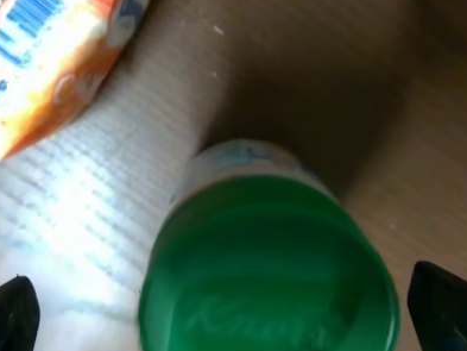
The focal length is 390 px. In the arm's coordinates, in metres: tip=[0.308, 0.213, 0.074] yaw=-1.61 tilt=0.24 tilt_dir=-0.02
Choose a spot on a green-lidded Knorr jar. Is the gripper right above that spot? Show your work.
Green-lidded Knorr jar: at (270, 289)
Where the gripper would land: (212, 304)
Gap right in the picture ≈ 0.014 m
Gap up in the picture ≈ 0.005 m
Picture right, in the arm's axes = (cos(yaw), sin(yaw)) = (cos(-1.61), sin(-1.61)) = (-0.039, -0.999)
Picture up, in the arm's axes = (-sin(yaw), cos(yaw)) = (0.999, -0.039)
Move = gap right × picture right + gap up × picture up = 0.014 × (-0.039, -0.999) + 0.005 × (0.999, -0.039) = (0.004, -0.014) m
New position = tip + move = (0.308, 0.213) + (0.004, -0.014) = (0.312, 0.199) m
Length of the move = √(0.004² + (-0.014)²) = 0.015 m
Lined up (within 0.02 m)? 0.015 < 0.02, so yes
